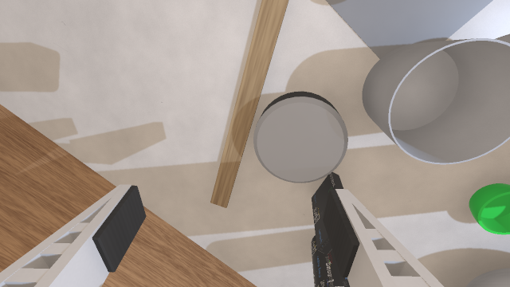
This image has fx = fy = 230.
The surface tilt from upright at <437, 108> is 90 deg.
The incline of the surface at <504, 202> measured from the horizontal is 0 deg.
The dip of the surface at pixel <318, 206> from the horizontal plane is 90 deg.
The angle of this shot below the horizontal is 66 deg.
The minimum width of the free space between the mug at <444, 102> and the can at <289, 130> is 0.9 inches.
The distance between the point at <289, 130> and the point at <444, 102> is 5.4 inches.
